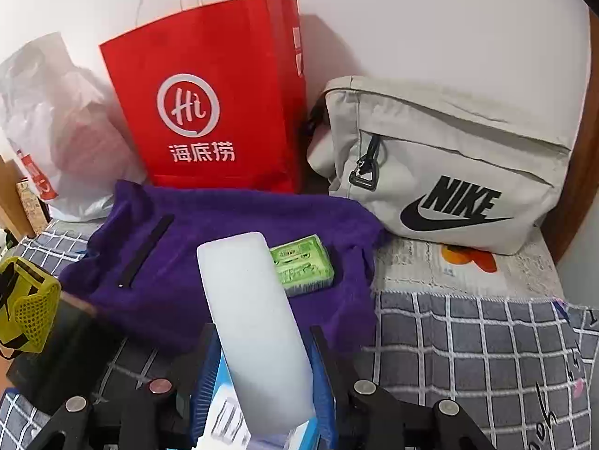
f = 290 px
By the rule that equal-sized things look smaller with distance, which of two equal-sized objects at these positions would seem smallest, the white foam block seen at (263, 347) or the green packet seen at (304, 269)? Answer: the green packet
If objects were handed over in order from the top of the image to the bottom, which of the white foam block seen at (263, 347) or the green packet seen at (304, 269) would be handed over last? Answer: the white foam block
